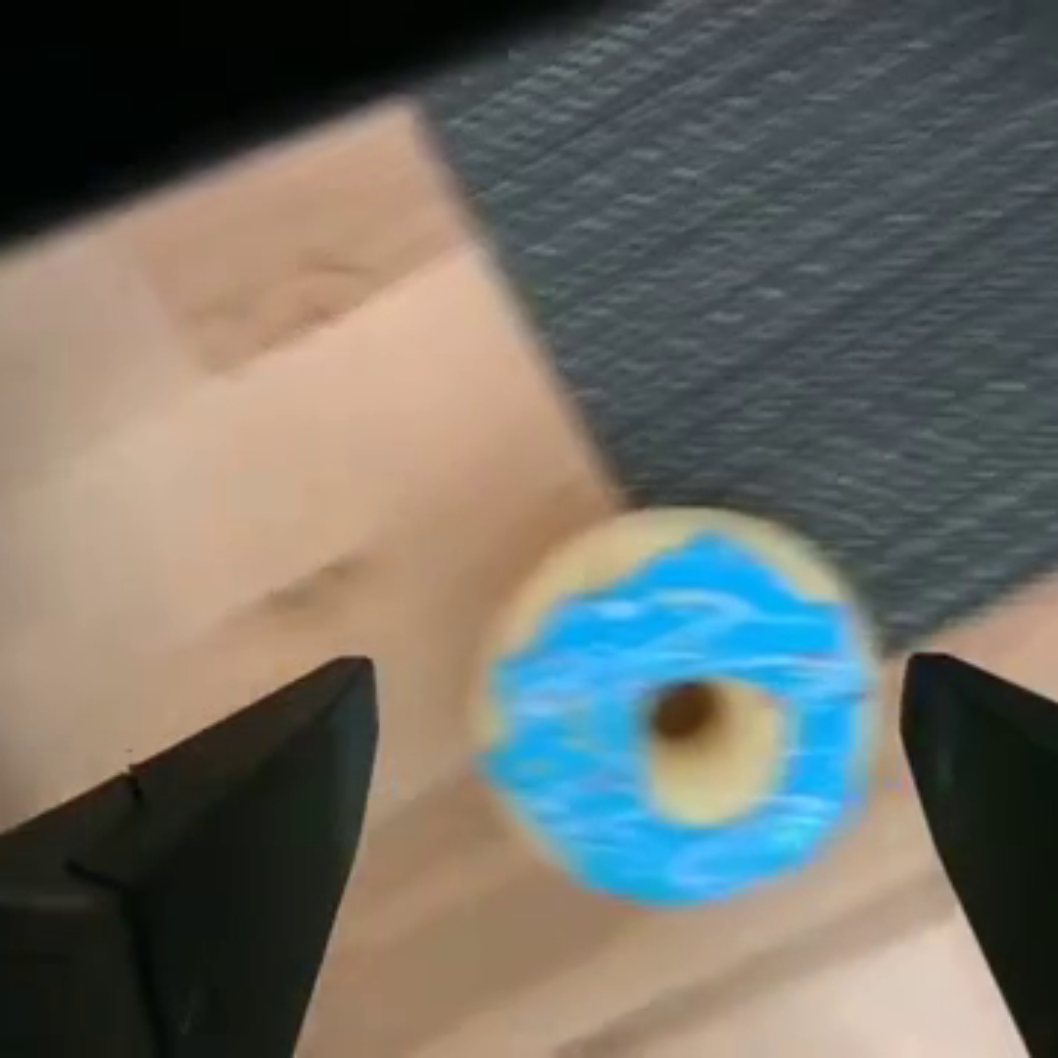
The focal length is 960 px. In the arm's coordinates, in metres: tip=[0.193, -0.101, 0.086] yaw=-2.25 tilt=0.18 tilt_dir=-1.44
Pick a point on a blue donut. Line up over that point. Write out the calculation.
Blue donut: pixel (703, 618)
Spot straight below the gripper: (551, 526)
Error right in the image ≈ 0.026 m
Error up in the image ≈ -0.013 m
Image right, in the arm's axes = (cos(yaw), sin(yaw)) = (cos(-2.25), sin(-2.25)) = (-0.628, -0.778)
Image up, in the arm's axes = (-sin(yaw), cos(yaw)) = (0.778, -0.628)
Move = error right * image right + error up * image up = 0.026 * (-0.628, -0.778) + (-0.013) * (0.778, -0.628) = (-0.026, -0.012) m
Goal = tip + move = (0.193, -0.101) + (-0.026, -0.012) = (0.167, -0.113) m
Distance to move = sqrt((-0.026)^2 + (-0.012)^2) = 0.029 m
Lined up before the move (within 0.02 m)? 0.029 >= 0.02, so no
